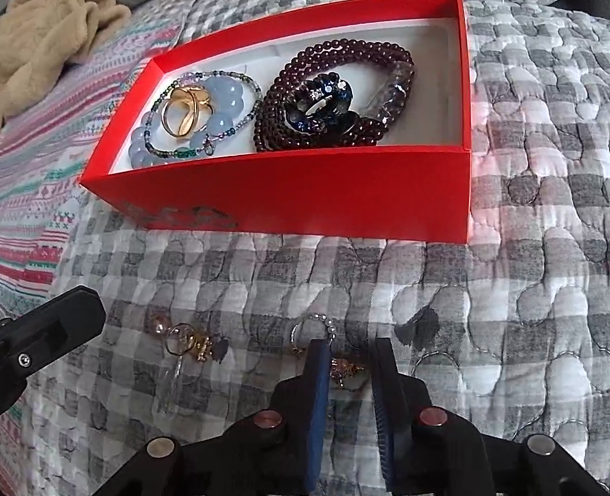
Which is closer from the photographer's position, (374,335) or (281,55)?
(374,335)

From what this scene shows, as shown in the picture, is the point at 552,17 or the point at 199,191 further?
the point at 552,17

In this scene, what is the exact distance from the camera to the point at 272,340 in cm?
14.2

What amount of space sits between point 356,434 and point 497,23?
9.74 inches

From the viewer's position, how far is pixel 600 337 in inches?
3.58

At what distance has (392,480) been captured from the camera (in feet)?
0.205

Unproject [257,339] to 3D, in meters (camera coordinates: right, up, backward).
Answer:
(-0.021, -0.038, -0.145)

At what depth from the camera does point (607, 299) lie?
0.095 metres

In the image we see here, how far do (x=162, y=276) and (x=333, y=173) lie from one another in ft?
0.402

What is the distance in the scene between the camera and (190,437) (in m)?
0.137

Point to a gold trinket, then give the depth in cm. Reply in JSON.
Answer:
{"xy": [341, 366], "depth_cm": 12.6}

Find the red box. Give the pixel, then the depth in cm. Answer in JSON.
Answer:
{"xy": [304, 194], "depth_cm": 12.1}

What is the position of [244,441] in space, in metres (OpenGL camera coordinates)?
(-0.015, -0.043, -0.070)

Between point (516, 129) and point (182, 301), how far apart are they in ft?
0.600

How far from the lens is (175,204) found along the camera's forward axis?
0.517 ft

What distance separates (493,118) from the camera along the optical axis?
14.4 centimetres

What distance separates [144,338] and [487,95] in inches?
8.60

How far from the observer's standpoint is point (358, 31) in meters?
0.138

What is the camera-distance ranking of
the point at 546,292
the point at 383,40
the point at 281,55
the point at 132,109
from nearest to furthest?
the point at 546,292
the point at 383,40
the point at 281,55
the point at 132,109
